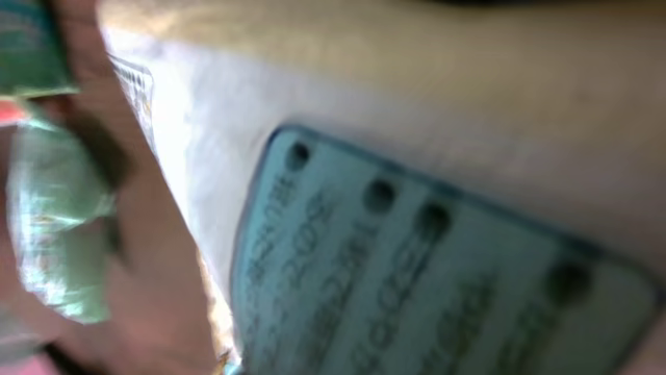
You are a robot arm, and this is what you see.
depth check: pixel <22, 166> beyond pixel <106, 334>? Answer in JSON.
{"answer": false}
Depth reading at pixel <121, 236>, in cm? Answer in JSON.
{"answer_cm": 21.2}
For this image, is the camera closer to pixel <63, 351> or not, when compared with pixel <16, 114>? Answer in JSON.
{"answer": false}
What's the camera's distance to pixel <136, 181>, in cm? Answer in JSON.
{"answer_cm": 17.2}
